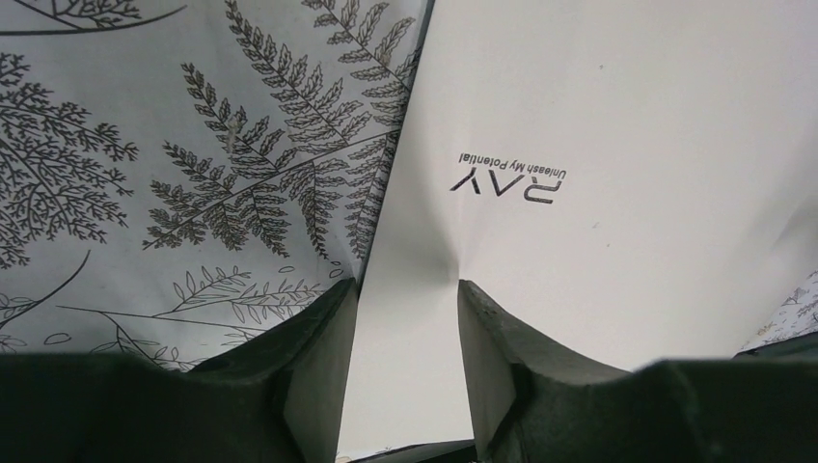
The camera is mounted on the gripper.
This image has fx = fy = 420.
> Which piece, left or right, would the booklet near (598,116) land in if the picture were sliced top to bottom at a point between the booklet near (598,116) and the printed covering near (193,145)?
Right.
> If a scanner read the photo column by column starting from the left, which would it reach first: the booklet near (598,116) or the printed covering near (193,145)?
The printed covering.
